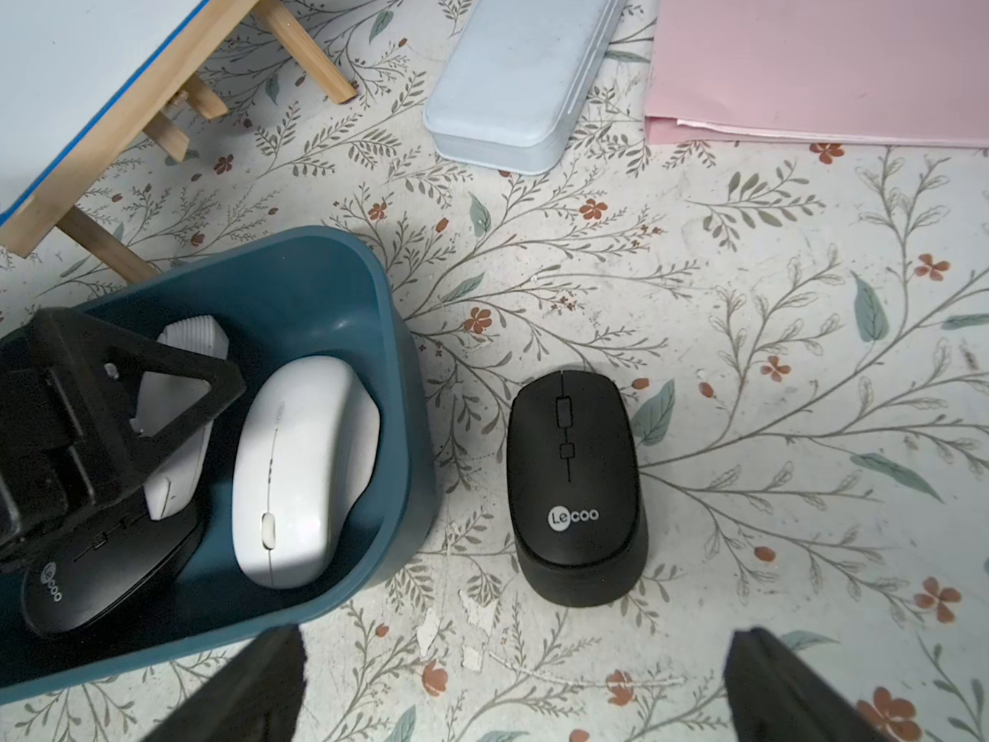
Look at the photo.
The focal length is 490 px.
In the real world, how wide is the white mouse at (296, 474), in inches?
Just about 2.5 inches.
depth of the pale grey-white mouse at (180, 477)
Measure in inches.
Looks like 8.6 inches.
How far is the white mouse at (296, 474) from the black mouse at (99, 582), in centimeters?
Roughly 10.9 centimeters.
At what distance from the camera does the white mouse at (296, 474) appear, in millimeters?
Around 231 millimeters.
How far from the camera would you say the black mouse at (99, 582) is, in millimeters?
235 millimeters from the camera.
